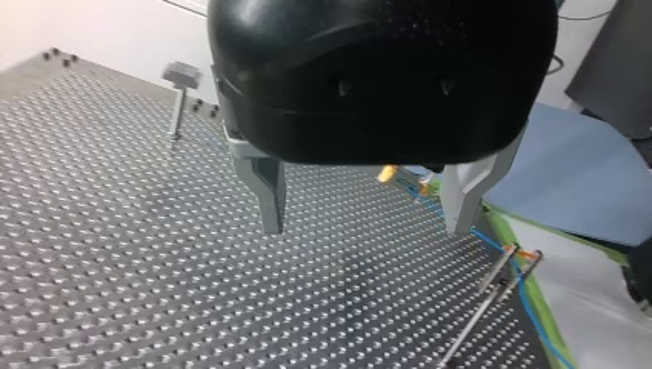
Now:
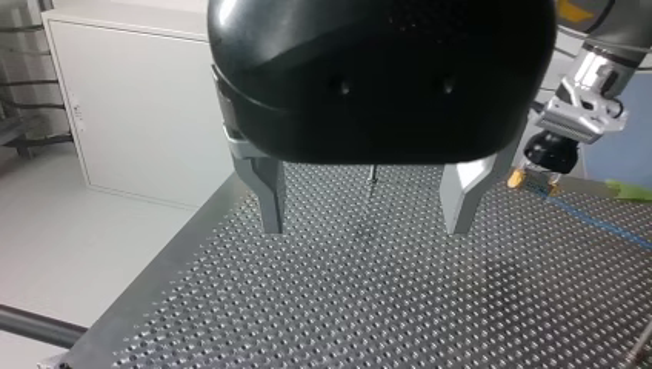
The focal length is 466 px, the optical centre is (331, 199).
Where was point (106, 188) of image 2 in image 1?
out of view
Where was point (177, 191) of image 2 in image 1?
out of view
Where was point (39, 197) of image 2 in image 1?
out of view
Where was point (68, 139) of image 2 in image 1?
out of view
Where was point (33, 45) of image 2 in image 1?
out of view
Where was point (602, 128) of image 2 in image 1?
hidden
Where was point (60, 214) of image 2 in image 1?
out of view
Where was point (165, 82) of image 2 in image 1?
out of view
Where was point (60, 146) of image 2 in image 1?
out of view
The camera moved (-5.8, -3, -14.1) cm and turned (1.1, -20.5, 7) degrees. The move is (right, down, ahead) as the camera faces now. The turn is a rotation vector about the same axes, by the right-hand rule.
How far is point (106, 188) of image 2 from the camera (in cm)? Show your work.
Same point in image 1: out of view, so can't triangulate
Depth ~ 202.5 cm
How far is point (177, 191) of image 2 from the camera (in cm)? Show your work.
Same point in image 1: out of view, so can't triangulate
Depth ~ 194.5 cm
